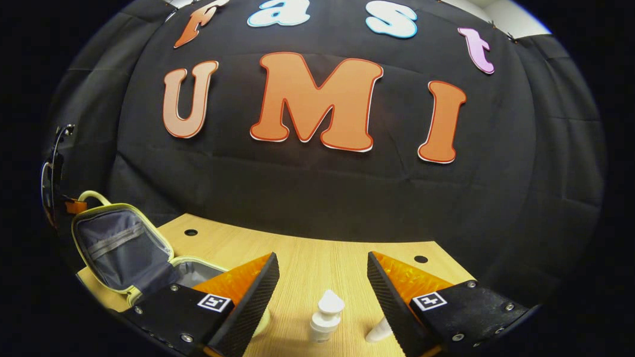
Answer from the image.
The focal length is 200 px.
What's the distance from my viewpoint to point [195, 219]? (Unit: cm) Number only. 67.9
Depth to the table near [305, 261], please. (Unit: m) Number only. 0.539
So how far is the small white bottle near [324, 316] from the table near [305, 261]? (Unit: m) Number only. 0.342
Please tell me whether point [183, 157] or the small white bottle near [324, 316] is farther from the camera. point [183, 157]
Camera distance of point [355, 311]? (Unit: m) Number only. 0.339
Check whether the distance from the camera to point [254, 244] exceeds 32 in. no
